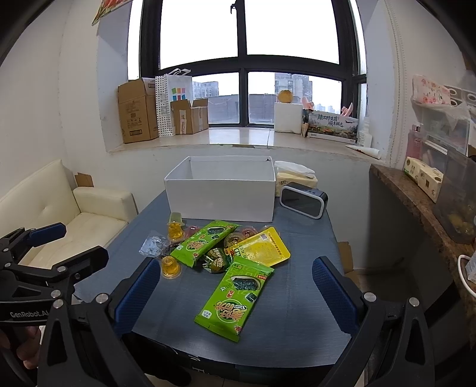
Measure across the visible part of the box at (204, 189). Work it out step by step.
Actual size ≈ 27.6 cm
Endpoints: (165, 189), (274, 189)
Apparent size = 274 − 165 = 109 px
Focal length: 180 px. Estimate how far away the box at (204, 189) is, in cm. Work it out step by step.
Distance = focal length × actual size / apparent size = 180 × 27.6 / 109 = 45.6 cm
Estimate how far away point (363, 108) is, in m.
0.756
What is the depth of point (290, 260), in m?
0.361
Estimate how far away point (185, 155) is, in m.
0.770
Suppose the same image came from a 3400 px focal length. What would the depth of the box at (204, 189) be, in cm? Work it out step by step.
Distance = focal length × actual size / apparent size = 3400 × 27.6 / 109 = 860.9 cm
